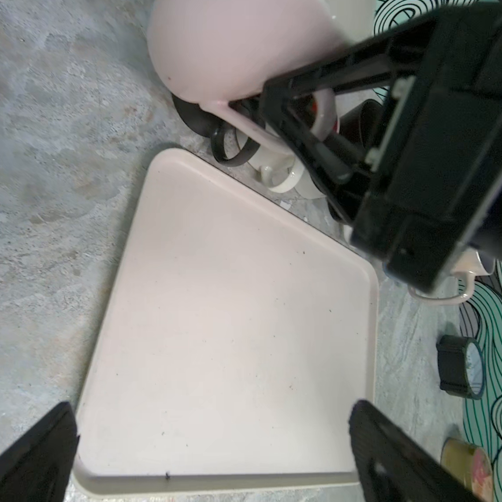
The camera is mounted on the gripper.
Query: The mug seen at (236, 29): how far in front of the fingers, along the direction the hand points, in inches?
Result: ~3.5 in.
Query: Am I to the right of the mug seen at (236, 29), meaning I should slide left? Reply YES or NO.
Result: NO.
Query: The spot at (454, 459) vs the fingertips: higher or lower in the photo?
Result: Lower.
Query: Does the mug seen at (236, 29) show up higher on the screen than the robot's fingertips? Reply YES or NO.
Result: YES.
